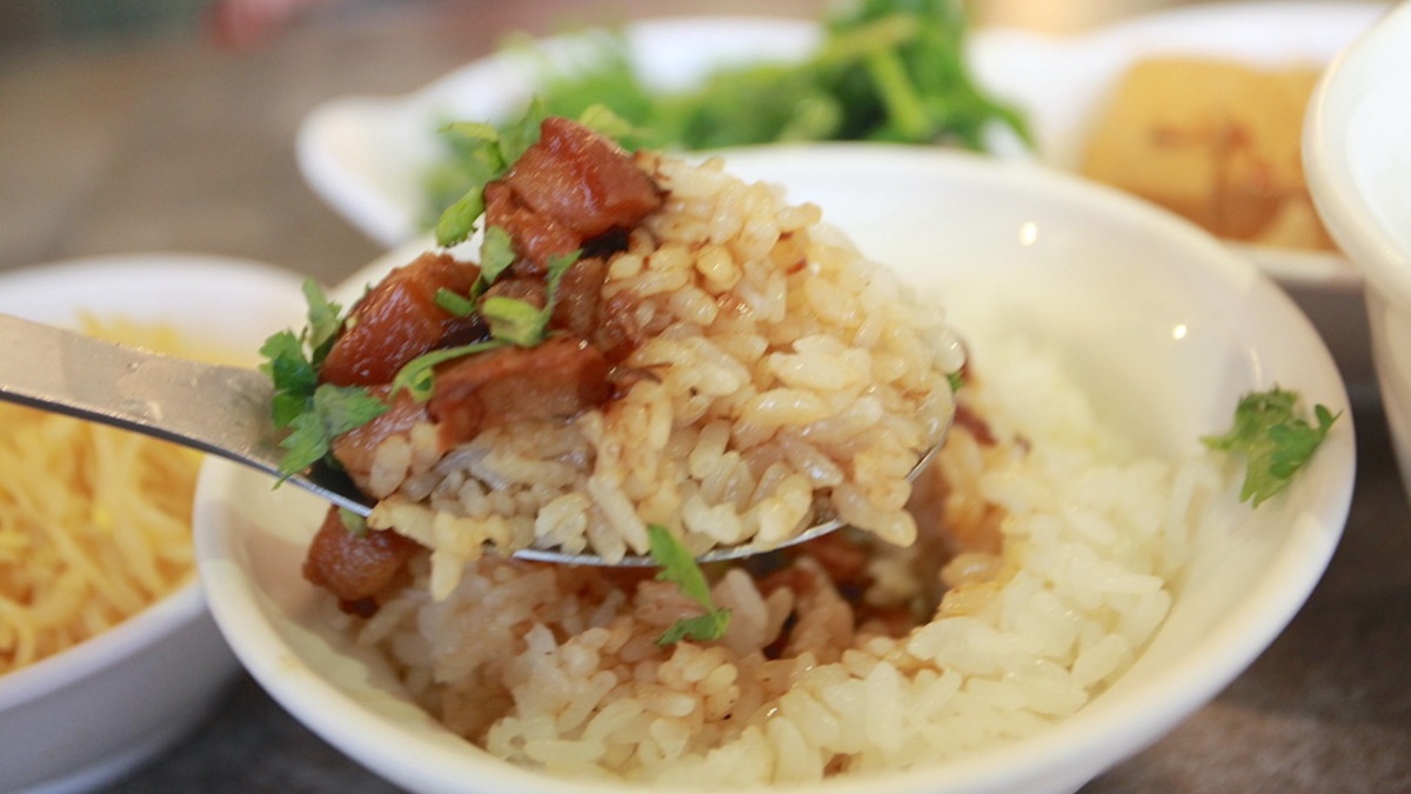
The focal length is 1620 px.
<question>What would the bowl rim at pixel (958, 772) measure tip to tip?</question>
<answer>approx. 113 millimeters</answer>
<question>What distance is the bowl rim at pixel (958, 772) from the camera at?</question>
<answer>approx. 156 millimeters</answer>
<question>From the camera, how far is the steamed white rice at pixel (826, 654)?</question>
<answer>approx. 198 millimeters</answer>
